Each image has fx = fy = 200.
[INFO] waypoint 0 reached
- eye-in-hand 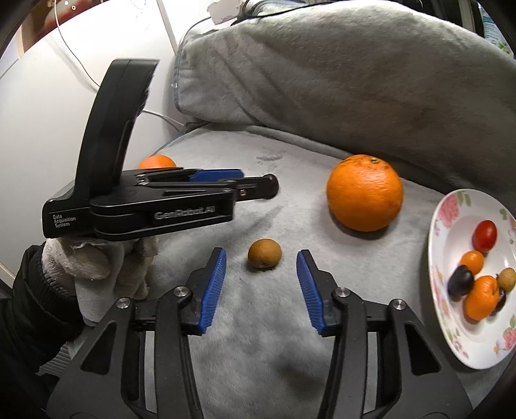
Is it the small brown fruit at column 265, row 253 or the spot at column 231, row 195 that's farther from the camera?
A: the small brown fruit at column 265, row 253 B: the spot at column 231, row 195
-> A
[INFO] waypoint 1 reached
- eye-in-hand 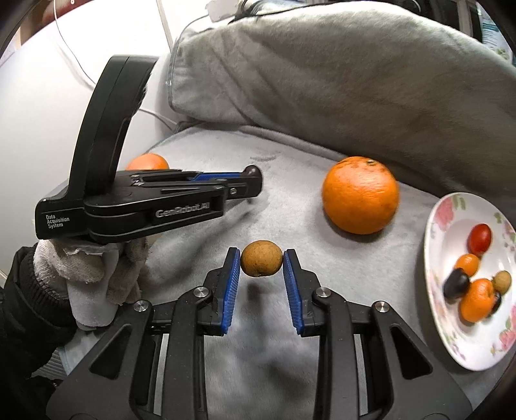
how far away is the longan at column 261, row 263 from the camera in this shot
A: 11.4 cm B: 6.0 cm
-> A
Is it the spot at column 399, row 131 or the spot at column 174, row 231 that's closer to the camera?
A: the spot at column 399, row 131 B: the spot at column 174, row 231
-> A
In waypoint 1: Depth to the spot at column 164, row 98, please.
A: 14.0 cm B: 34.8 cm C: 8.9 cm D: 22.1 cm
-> B
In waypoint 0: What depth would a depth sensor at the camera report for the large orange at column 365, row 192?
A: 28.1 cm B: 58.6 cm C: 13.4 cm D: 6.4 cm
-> C
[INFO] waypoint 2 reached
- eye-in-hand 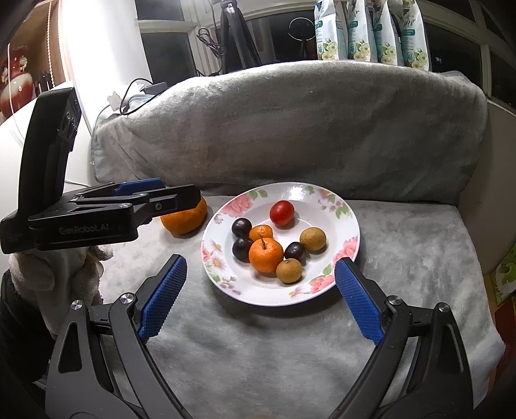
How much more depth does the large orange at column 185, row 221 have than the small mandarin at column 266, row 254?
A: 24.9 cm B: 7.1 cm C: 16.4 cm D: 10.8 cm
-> B
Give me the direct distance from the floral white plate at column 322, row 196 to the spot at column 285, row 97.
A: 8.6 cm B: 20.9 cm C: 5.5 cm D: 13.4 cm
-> D
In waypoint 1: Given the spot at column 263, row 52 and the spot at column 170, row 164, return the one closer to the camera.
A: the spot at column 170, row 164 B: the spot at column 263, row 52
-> B
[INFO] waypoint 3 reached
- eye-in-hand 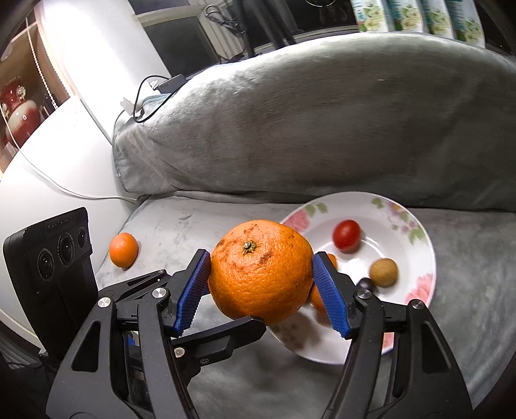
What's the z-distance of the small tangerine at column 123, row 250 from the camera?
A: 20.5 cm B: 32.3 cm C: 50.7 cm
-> B
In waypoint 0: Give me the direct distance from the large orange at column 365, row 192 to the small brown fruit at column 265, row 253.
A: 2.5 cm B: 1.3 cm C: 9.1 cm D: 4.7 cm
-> C
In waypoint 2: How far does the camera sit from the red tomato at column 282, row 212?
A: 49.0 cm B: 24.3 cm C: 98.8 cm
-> B
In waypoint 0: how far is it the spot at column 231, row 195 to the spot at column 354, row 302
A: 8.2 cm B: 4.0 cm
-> A
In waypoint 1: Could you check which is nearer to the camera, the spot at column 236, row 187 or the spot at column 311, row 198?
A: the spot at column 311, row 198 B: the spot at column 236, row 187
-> B
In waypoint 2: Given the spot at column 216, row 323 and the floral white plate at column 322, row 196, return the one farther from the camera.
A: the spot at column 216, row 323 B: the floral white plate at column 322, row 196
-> B
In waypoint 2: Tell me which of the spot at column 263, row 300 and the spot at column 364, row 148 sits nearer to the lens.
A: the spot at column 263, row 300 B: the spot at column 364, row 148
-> A
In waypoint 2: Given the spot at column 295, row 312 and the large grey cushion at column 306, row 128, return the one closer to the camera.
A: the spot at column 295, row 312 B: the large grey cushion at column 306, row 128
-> A
